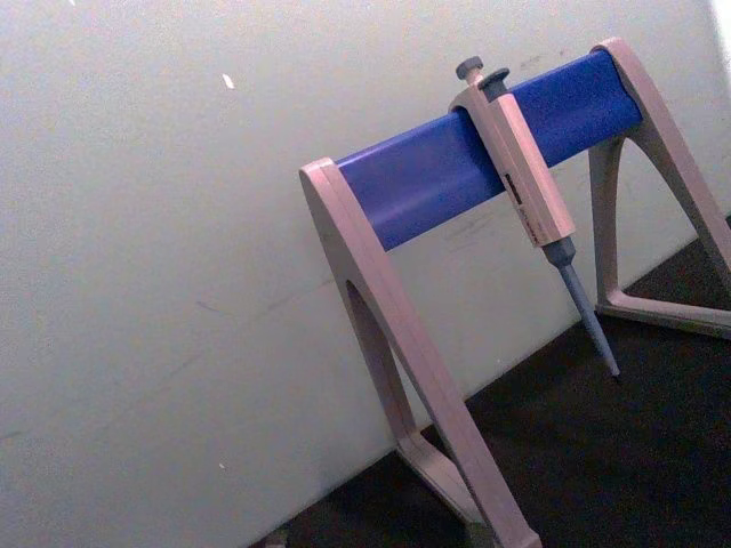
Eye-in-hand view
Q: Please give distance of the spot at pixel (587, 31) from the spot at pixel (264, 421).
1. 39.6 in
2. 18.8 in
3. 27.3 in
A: 2
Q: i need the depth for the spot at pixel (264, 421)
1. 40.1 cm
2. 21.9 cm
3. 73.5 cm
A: 1
